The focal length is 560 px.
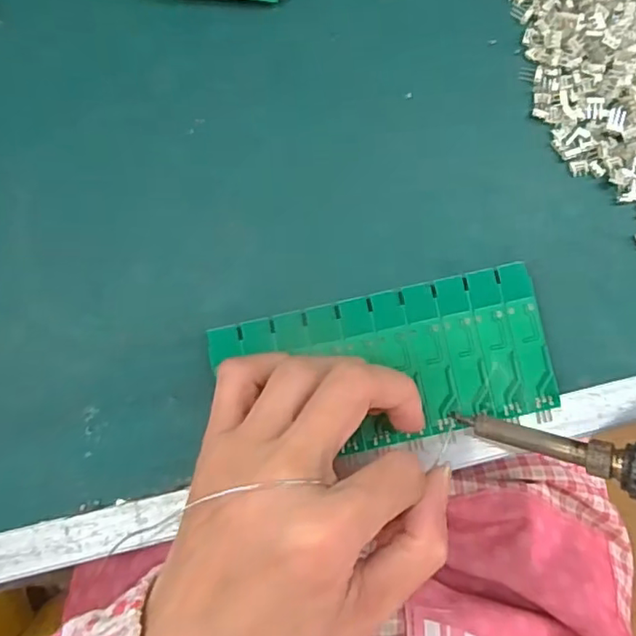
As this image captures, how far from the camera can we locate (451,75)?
0.818 feet

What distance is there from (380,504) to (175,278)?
0.128 metres

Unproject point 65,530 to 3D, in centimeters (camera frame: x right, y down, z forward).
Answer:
(-10.3, 8.5, 25.6)

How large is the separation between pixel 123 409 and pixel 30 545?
0.210 feet

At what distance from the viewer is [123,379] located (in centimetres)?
25.4

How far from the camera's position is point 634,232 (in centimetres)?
24.3

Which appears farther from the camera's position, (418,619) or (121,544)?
(418,619)

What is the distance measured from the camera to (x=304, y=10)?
0.252 metres

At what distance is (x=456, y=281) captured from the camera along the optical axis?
0.773 feet

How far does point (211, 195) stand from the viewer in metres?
0.255

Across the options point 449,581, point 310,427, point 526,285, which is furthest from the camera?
point 449,581

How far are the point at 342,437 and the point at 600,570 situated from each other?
1.034 feet

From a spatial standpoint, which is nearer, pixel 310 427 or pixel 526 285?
pixel 310 427

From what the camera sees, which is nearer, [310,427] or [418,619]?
[310,427]

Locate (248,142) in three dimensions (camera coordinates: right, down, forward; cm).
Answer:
(-3.2, -8.3, 25.6)

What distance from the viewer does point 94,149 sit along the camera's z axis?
0.253m

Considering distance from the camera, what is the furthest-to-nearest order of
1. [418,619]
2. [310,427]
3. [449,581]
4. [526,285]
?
[449,581] → [418,619] → [526,285] → [310,427]

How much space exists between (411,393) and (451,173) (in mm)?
104

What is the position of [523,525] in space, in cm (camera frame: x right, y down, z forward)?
(13.9, 13.5, 39.4)

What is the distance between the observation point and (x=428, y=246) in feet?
0.833

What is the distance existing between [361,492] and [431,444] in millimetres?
64

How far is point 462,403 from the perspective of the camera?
240 mm

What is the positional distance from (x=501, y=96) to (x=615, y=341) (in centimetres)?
12.1
